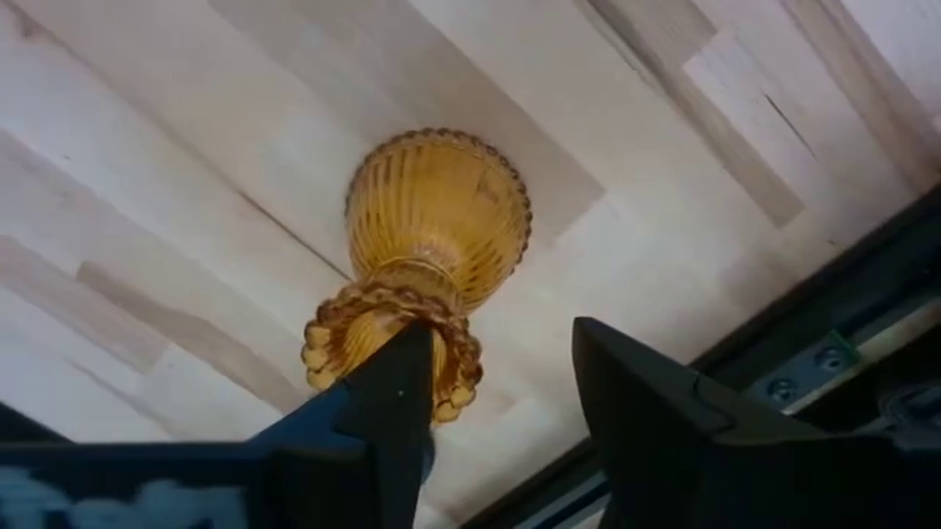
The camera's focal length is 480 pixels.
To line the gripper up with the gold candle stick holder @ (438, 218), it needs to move 1.9 cm to the left.
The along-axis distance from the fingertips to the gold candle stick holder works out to 4.0 cm.
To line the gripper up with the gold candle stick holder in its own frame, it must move 1.8 cm up.
